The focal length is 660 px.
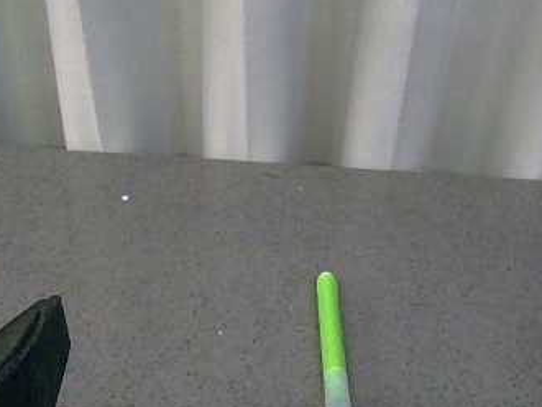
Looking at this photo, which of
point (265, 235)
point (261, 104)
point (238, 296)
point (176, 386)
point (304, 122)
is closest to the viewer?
point (176, 386)

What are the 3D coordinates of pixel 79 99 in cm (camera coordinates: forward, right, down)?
(63.5, -18.6, -10.2)

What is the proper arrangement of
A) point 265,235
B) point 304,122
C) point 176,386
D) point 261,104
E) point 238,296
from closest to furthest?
point 176,386, point 238,296, point 265,235, point 261,104, point 304,122

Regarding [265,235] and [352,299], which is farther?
[265,235]

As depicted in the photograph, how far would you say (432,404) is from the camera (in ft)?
1.392

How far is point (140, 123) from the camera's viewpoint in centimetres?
68.5

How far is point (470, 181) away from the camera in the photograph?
66.3 centimetres

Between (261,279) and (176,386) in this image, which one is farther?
(261,279)

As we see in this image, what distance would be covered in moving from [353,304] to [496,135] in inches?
11.53

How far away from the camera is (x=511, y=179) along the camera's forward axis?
2.203 ft

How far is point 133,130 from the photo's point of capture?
682 millimetres

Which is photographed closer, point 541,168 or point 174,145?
point 541,168

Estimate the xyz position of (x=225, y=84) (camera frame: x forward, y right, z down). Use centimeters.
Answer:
(62.5, -4.3, -11.4)

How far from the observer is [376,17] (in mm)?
584

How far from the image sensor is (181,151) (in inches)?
29.10

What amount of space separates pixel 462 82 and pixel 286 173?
0.651ft

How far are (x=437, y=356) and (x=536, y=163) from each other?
0.971 feet

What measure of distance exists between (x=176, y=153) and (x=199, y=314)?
0.297m

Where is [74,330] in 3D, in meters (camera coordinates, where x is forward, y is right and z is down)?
(0.464, -0.139, 0.090)

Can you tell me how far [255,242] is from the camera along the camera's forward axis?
1.835 feet

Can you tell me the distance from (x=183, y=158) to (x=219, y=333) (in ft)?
0.836

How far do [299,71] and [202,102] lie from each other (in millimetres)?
102

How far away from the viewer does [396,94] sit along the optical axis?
0.617 m
